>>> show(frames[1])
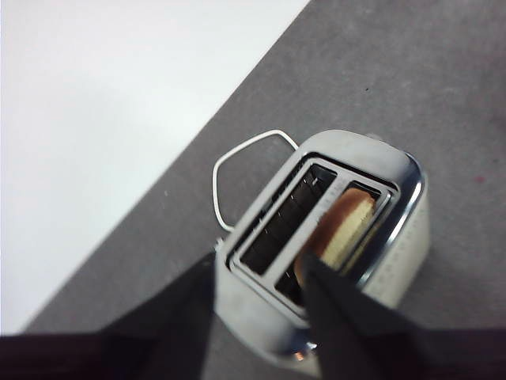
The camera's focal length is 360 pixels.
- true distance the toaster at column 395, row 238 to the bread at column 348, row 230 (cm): 4.3
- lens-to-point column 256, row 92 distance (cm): 79.2
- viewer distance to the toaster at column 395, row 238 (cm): 33.7
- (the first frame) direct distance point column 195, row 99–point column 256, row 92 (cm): 13.4
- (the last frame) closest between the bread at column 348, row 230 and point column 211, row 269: point column 211, row 269
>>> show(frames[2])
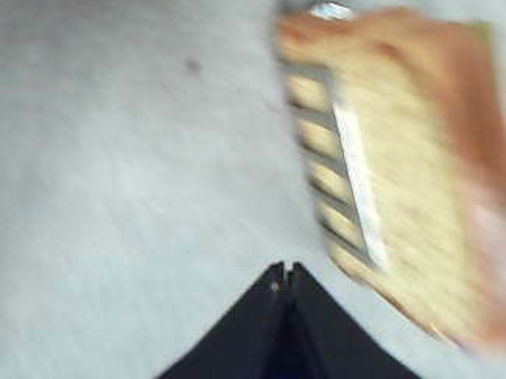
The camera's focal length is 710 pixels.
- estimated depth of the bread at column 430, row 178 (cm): 19.5
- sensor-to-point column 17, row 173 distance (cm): 25.7
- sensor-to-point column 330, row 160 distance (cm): 27.3
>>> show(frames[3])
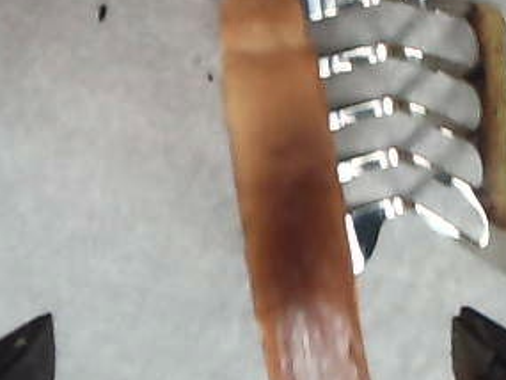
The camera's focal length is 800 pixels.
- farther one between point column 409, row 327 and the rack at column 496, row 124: point column 409, row 327
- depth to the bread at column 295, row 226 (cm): 13.3
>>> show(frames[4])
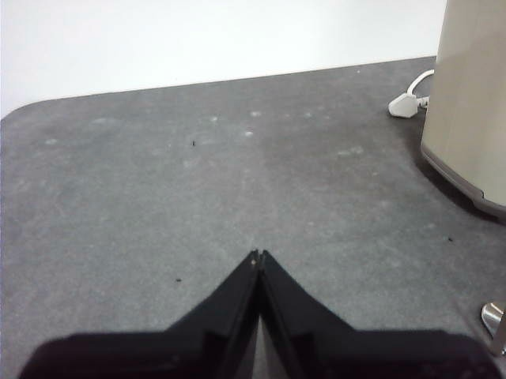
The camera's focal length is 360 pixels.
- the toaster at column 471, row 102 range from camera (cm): 29.0
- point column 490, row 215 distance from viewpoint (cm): 31.6
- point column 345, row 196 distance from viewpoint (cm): 35.9
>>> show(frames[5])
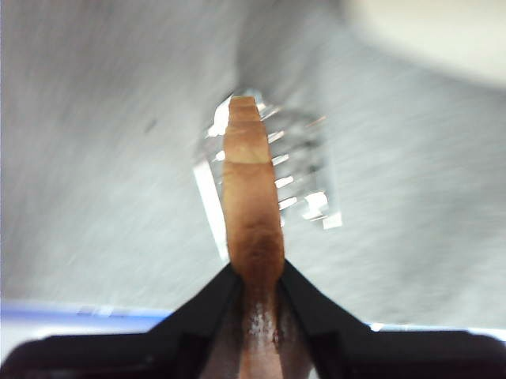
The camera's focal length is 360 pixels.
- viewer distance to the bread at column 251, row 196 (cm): 10.4
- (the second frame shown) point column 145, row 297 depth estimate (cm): 28.5
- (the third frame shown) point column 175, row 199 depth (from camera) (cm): 27.2
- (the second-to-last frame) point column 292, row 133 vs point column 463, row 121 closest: point column 463, row 121
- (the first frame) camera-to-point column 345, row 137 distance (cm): 40.7
